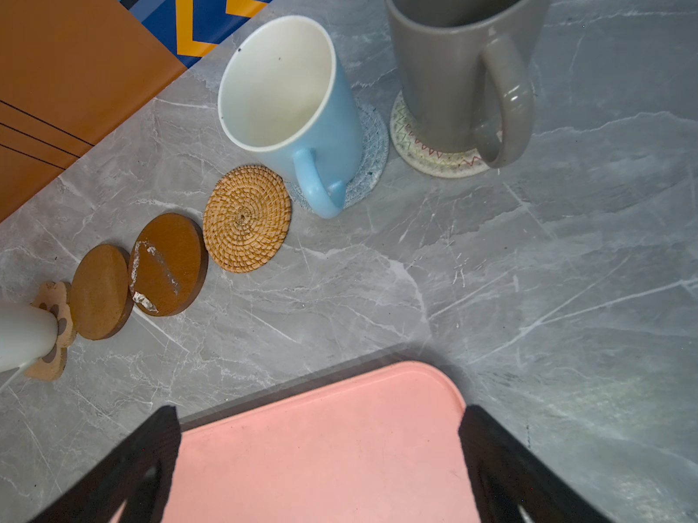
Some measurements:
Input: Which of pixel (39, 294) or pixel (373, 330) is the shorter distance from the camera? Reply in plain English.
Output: I'd say pixel (373, 330).
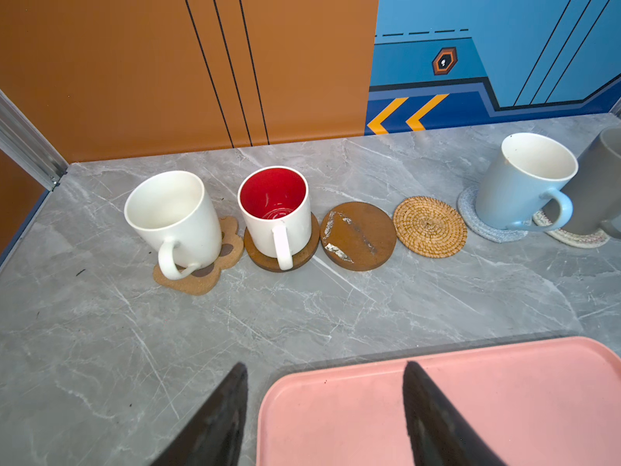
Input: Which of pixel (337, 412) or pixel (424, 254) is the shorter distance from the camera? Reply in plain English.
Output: I'd say pixel (337, 412).
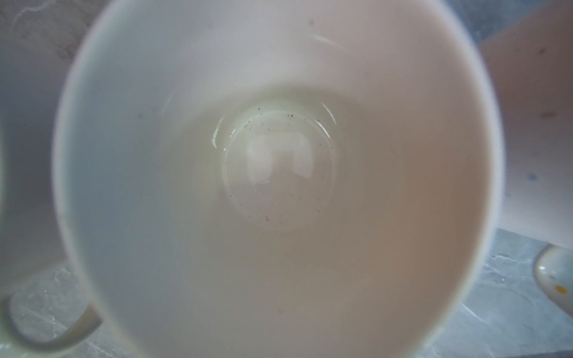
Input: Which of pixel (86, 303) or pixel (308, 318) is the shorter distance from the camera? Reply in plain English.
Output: I'd say pixel (308, 318).
